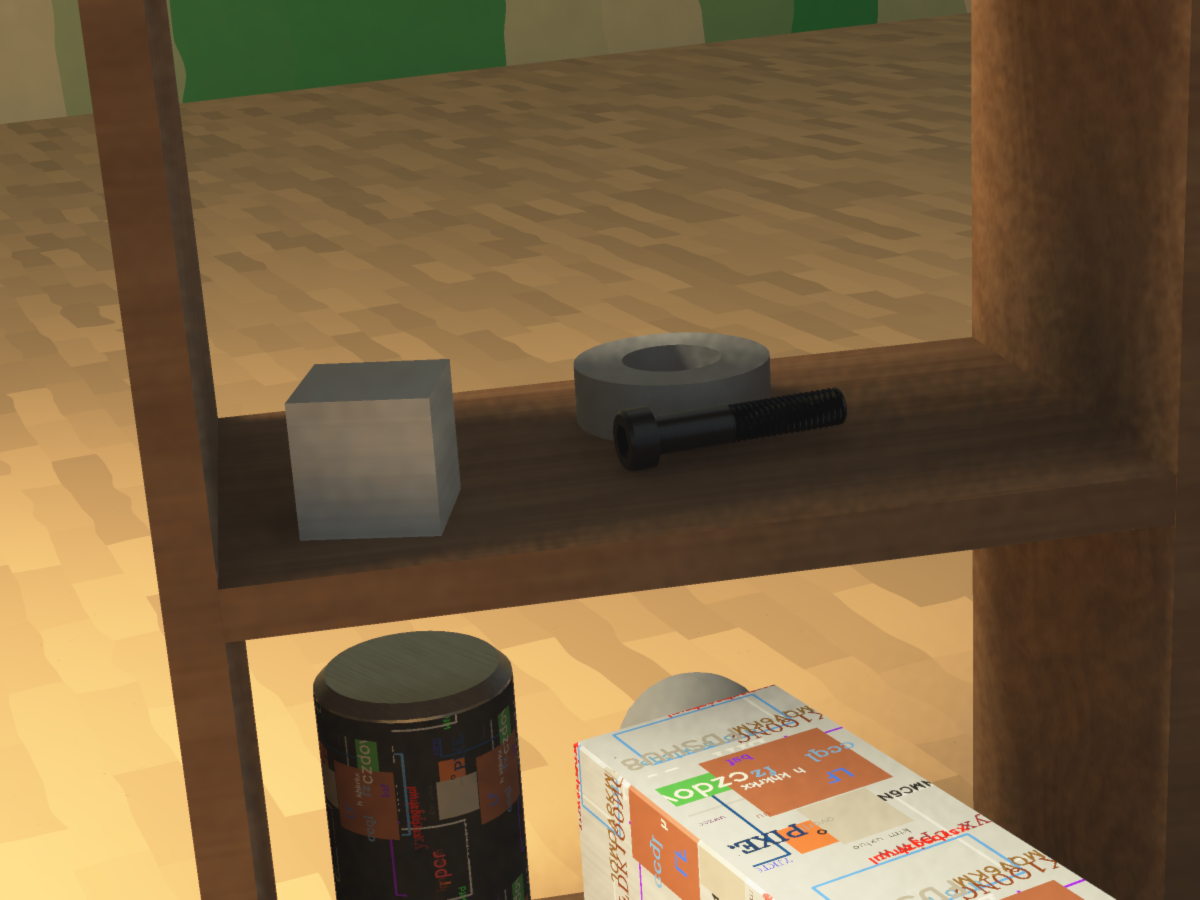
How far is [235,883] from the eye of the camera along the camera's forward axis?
54.7 centimetres

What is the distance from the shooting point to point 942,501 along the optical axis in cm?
55.3

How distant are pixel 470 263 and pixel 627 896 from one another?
1418 millimetres

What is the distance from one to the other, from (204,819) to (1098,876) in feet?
0.97

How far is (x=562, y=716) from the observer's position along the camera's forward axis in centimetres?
93.4

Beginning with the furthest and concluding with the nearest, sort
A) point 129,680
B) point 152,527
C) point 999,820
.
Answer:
point 129,680
point 999,820
point 152,527

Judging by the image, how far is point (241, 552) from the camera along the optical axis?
0.55 metres

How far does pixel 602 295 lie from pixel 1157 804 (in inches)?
45.81

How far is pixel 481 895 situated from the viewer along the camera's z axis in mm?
656

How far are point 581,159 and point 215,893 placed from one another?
6.266 feet

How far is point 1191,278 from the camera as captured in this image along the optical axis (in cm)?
54.6

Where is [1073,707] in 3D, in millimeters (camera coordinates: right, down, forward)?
(156, 85, 659)

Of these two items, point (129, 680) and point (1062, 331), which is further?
point (129, 680)

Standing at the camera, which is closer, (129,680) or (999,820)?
(999,820)

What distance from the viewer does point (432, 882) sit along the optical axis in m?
0.65

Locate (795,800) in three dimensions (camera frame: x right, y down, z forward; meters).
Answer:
(0.046, 0.083, 0.473)

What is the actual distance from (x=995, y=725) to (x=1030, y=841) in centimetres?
4.5

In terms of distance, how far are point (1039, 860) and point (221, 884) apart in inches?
8.99

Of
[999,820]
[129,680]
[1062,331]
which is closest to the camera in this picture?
[1062,331]

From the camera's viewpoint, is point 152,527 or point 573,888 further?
point 573,888

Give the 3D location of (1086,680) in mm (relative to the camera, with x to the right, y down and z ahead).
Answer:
(157, 74, 646)

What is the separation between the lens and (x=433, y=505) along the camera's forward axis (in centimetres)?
54.8

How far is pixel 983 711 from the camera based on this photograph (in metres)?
0.75
